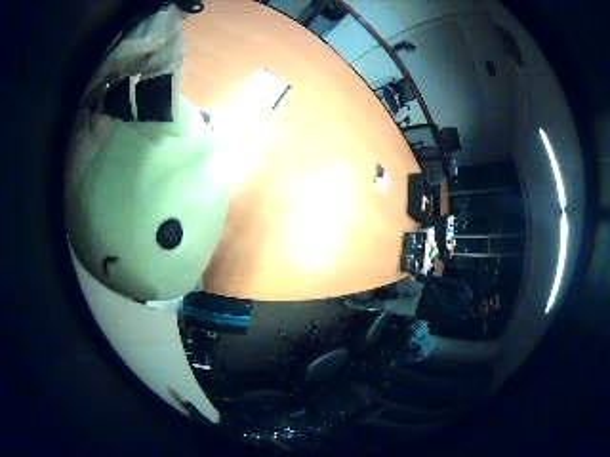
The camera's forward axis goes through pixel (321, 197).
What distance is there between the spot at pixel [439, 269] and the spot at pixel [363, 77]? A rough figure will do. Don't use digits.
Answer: four hundred twenty centimetres
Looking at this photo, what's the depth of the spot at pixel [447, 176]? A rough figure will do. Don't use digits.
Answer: one hundred eighty-five centimetres
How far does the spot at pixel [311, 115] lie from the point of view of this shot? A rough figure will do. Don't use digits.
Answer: fifty-six centimetres
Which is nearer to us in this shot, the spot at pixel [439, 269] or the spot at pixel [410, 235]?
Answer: the spot at pixel [410, 235]
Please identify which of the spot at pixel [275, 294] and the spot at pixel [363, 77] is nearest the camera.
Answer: the spot at pixel [275, 294]
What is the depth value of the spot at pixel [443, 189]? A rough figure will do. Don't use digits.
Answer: two hundred eighty-eight centimetres
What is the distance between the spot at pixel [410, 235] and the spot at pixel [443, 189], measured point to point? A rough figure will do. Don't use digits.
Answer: two hundred ninety-nine centimetres
